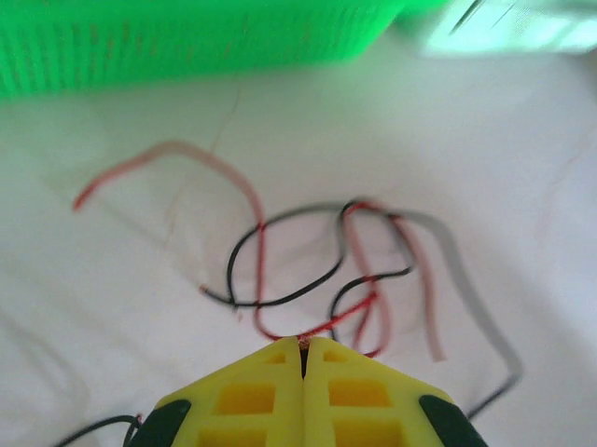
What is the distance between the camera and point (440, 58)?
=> Approx. 12.2 inches.
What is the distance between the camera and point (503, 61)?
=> Approx. 12.9 inches.
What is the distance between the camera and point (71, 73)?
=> Approx. 7.9 inches.
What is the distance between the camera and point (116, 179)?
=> Approx. 8.8 inches.
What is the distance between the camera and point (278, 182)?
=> Approx. 9.7 inches.
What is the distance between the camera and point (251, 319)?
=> Approx. 8.6 inches.
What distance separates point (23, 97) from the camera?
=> Approx. 8.5 inches.
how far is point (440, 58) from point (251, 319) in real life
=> Approx. 10.4 inches.
